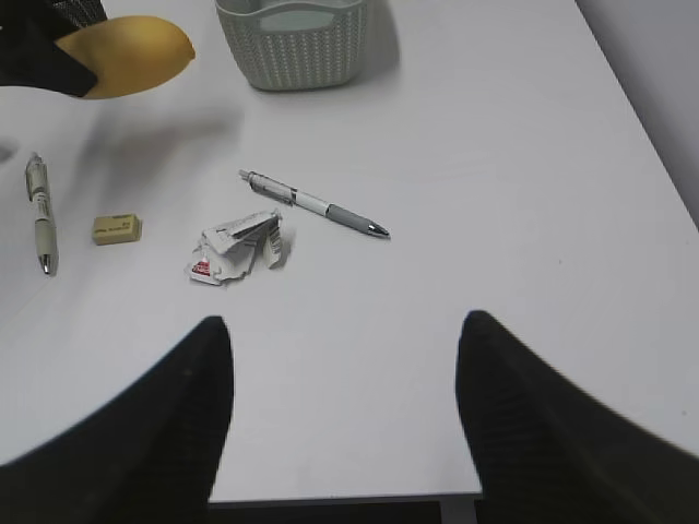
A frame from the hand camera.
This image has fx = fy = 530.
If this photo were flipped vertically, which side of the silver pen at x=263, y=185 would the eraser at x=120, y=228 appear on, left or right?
left
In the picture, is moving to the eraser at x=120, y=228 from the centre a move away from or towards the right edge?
away from
